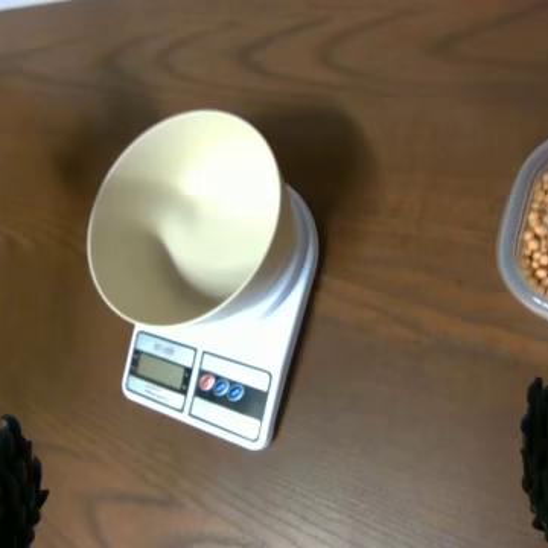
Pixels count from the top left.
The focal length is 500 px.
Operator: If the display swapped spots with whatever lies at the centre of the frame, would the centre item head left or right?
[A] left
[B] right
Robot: A
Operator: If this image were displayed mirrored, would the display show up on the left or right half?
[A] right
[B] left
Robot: A
